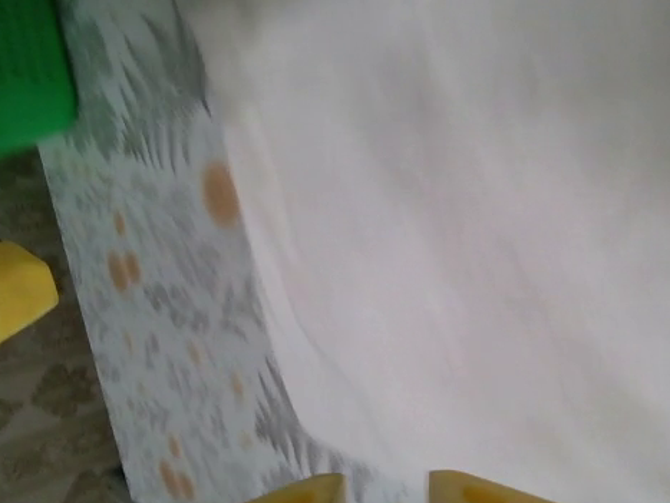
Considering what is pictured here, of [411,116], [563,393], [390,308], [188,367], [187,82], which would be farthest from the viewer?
[188,367]

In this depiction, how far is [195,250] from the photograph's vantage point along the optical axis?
38.5 cm

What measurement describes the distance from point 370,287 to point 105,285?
393mm

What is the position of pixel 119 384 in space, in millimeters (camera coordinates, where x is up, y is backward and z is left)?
(-138, -588, 221)

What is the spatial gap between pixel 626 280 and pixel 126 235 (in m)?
0.411

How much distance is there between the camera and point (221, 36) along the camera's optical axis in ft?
0.969

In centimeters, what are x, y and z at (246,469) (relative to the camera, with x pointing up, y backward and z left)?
(-15.8, -40.2, 6.4)

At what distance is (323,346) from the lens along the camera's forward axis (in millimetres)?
267

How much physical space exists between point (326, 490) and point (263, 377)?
0.912 ft

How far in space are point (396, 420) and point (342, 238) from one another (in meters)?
0.082

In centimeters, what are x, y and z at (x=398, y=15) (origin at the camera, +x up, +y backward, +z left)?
(7.9, -19.0, -2.1)

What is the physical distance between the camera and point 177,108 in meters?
0.359

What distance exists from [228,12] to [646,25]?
0.211m

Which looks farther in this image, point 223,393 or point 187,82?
point 223,393

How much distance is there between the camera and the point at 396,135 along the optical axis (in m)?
0.197

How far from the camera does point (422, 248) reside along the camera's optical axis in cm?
20.0

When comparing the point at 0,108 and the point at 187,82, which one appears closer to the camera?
the point at 187,82

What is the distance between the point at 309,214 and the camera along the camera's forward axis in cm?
24.7

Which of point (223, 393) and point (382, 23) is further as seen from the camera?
point (223, 393)

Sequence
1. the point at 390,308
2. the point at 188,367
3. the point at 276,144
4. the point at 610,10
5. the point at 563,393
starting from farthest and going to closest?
the point at 188,367, the point at 276,144, the point at 390,308, the point at 563,393, the point at 610,10

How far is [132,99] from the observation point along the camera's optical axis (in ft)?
1.333

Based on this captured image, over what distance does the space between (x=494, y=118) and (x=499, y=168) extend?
0.049 ft

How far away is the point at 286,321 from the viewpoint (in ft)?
0.935
